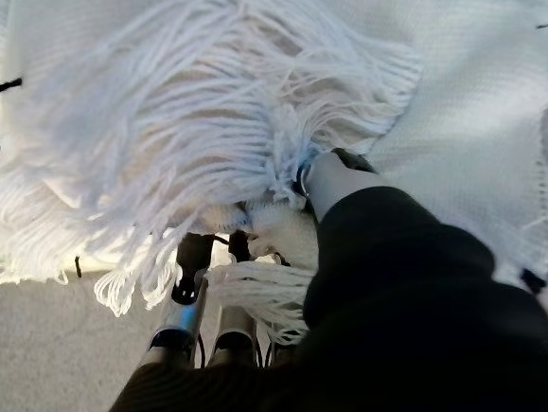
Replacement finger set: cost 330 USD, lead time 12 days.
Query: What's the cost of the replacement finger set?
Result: The replacement finger set costs 330 USD.
Query: What's the distance from my viewpoint to pixel [194, 13] in metres?
Result: Looks like 0.092 m.
Query: I need to know: is pixel [247, 108] over 0.2 m from the camera? True or false?
Result: False
Query: What depth would a depth sensor at the camera report for the point at [201, 94] in metres?
Result: It's roughly 0.094 m from the lens.
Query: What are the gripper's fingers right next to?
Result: The gripper's fingers are right next to a bunch of white fringe on the fabric.
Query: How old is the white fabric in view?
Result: I can't tell the fabric's age from a photo.
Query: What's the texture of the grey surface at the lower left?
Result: Fine and speckled
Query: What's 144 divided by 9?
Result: 144 divided by 9 is 16.
